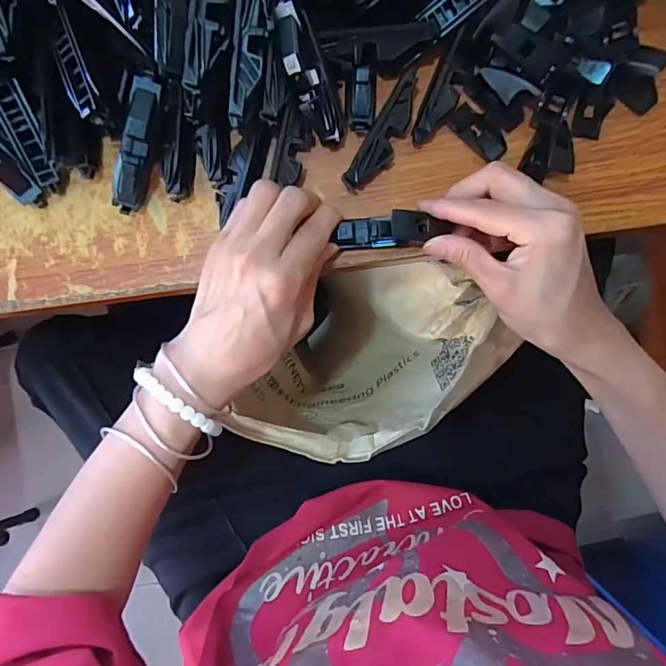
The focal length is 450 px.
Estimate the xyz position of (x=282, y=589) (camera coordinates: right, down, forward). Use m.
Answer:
(-0.035, 0.180, 0.316)

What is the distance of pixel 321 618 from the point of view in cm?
24.5

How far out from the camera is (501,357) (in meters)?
0.380

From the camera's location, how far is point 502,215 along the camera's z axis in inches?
9.76

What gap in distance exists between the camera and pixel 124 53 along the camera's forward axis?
0.872 feet

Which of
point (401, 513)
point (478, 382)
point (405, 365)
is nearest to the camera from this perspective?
point (401, 513)

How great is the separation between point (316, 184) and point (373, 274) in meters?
0.209

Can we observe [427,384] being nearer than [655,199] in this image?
No

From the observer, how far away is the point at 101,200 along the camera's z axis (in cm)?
29.4

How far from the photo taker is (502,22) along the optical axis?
266 mm

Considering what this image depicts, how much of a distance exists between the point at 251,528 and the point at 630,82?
0.428 meters

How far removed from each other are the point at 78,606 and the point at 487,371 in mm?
322

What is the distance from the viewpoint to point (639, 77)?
0.920 ft

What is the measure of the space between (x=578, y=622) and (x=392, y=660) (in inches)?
3.87

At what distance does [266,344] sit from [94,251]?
0.140 m

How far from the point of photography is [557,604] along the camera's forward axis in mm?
239

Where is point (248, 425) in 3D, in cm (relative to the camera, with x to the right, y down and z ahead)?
(-8.0, 8.8, 42.7)

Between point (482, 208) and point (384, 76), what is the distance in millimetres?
119

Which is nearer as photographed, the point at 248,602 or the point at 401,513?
the point at 248,602

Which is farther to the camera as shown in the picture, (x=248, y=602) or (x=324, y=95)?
(x=248, y=602)

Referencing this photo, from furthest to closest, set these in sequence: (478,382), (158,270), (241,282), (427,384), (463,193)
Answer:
(427,384), (478,382), (158,270), (463,193), (241,282)

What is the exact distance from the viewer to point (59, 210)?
0.960ft

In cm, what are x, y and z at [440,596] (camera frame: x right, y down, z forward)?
(5.6, 13.8, 23.4)
